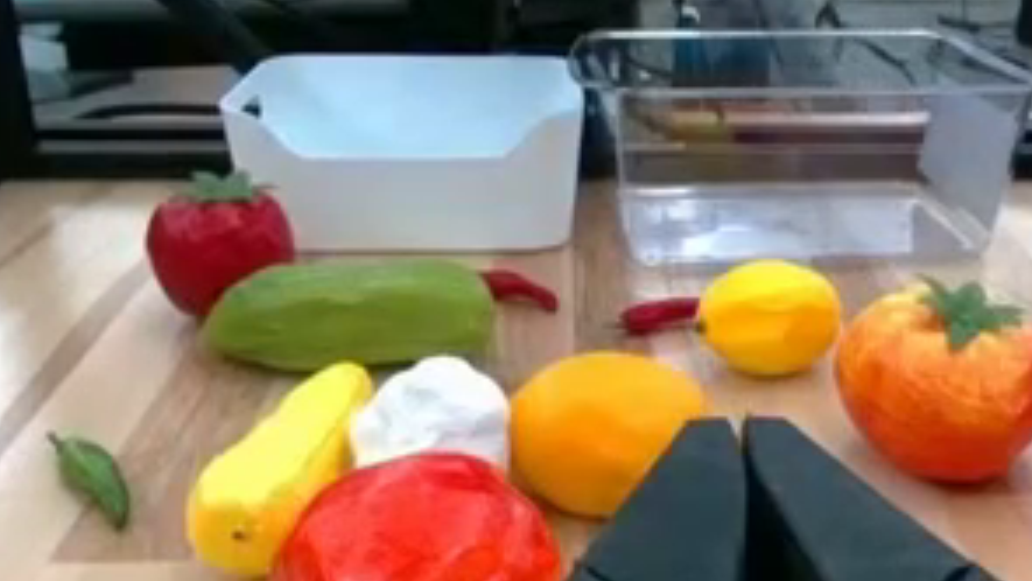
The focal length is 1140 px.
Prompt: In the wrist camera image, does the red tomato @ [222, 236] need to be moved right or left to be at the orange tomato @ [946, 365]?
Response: Right

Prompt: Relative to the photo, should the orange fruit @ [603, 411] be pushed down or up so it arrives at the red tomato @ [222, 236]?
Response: Up

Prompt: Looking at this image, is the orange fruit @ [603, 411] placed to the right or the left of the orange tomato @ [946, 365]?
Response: Left

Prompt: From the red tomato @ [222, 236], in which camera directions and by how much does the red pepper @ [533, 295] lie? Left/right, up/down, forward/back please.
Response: Right: 0.135 m, then down: 0.027 m, then forward: 0.057 m

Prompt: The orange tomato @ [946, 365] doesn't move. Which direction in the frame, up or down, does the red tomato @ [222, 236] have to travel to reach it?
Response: Down

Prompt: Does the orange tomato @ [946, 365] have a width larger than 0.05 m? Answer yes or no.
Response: Yes

